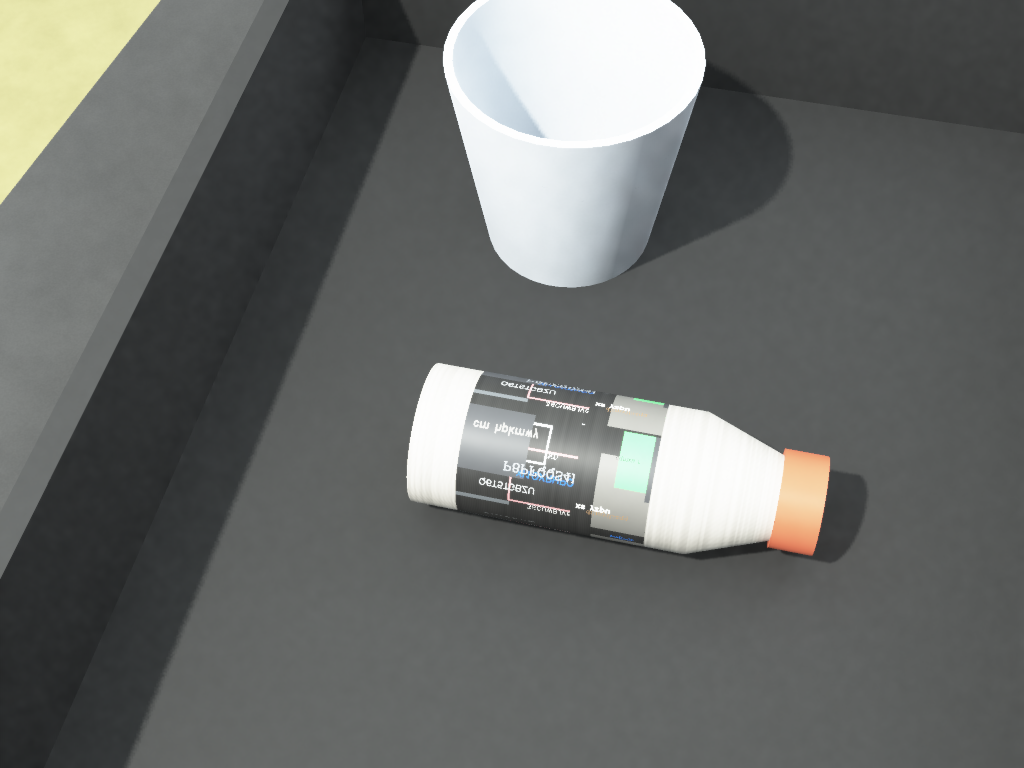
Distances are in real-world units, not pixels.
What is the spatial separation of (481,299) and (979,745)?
0.715ft

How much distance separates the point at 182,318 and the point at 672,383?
162 mm

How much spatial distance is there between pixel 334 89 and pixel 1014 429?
11.08 inches

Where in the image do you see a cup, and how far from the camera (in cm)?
(572, 96), 51.4 cm

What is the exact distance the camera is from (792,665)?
1.377ft

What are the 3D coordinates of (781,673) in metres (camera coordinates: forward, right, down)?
(0.418, 0.079, 0.085)

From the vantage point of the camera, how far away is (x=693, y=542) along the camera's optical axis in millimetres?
419

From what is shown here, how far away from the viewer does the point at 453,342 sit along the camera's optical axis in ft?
1.615

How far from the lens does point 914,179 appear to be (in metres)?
0.535

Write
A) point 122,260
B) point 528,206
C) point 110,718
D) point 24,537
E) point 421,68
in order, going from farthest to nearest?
1. point 421,68
2. point 122,260
3. point 528,206
4. point 110,718
5. point 24,537

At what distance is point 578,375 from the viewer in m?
0.483

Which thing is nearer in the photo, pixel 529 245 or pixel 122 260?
pixel 529 245

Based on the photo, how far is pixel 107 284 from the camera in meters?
0.514

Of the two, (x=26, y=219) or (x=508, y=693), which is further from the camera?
(x=26, y=219)

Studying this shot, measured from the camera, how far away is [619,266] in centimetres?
50.4

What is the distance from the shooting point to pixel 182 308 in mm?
445

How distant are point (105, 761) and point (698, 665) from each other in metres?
0.172

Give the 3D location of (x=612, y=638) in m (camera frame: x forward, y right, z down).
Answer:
(0.426, 0.030, 0.076)
